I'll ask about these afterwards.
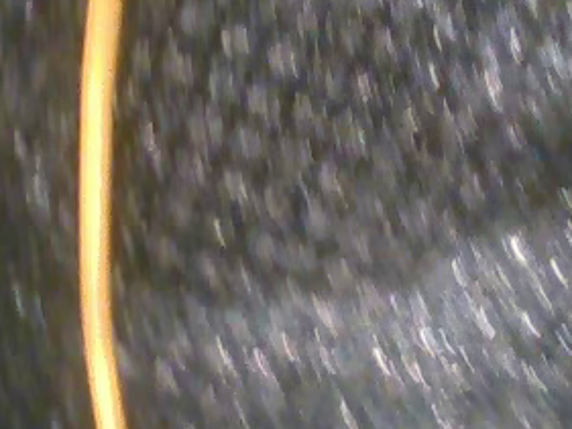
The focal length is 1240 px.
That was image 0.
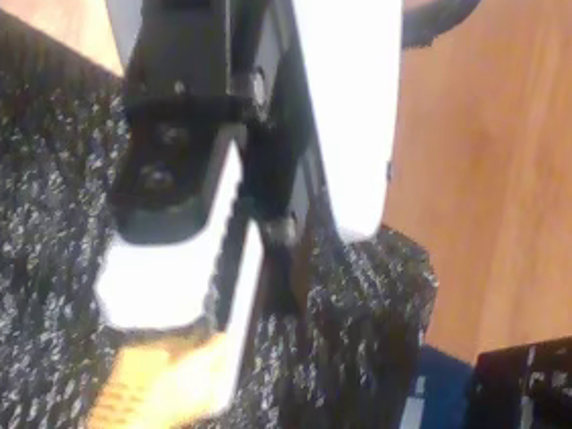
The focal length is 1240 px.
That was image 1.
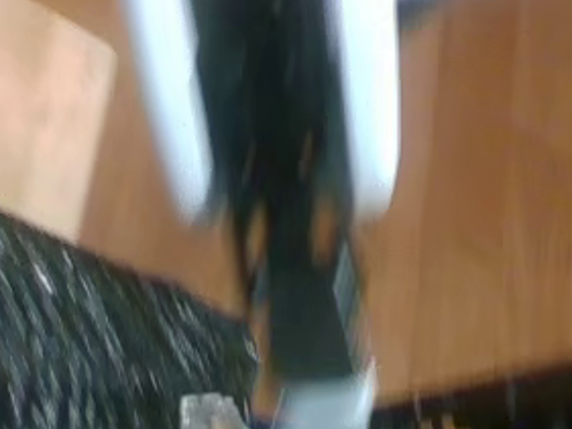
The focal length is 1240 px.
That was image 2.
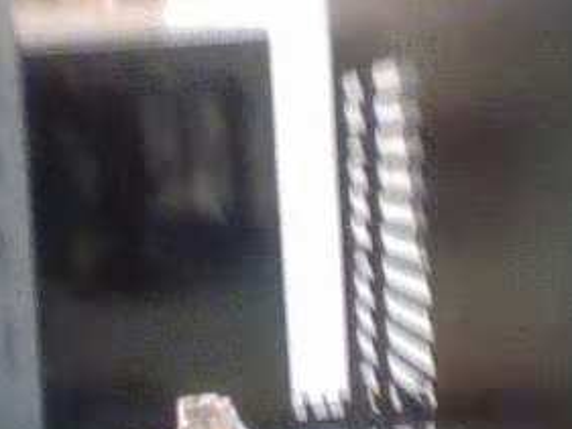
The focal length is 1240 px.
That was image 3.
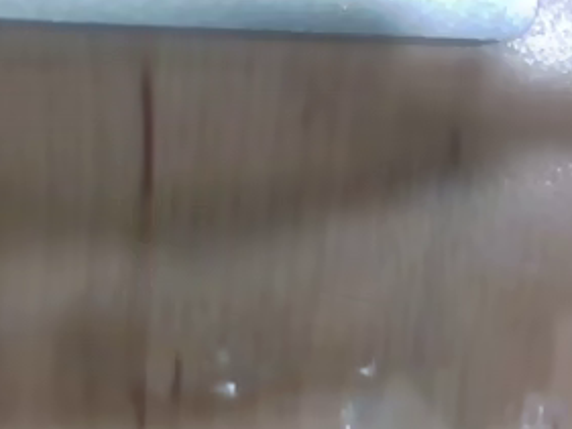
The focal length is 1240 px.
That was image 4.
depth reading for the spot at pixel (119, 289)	171mm
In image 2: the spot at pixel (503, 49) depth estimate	2617mm
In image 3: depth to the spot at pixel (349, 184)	627mm
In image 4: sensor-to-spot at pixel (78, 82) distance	167mm
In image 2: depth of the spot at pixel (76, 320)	570mm
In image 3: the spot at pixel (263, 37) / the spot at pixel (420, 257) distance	358mm
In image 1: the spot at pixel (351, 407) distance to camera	596mm
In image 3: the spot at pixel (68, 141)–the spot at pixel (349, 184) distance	262mm
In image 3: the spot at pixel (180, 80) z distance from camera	817mm
